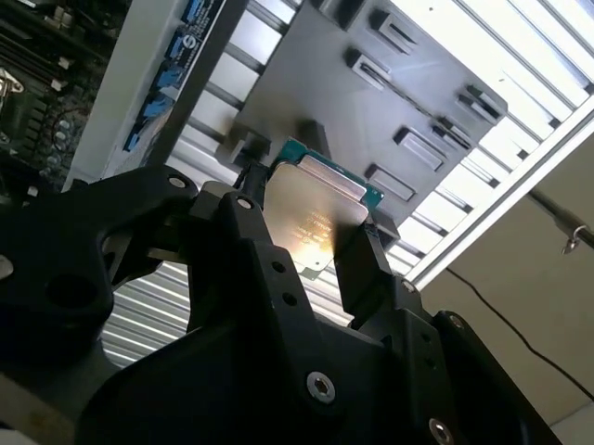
Q1. Is the cpu at [316, 209] located more distant from the camera compared to the surface at [482, 143]?
(1) No (2) Yes
A1. 1

Q2. What's the distance to the surface at [268, 131] from the camera position?
(1) 21.3 cm (2) 36.2 cm
A2. 2

Q3. Distance of the surface at [304, 40] from the lens?
(1) 32.0 cm (2) 6.9 cm (3) 14.8 cm
A3. 1

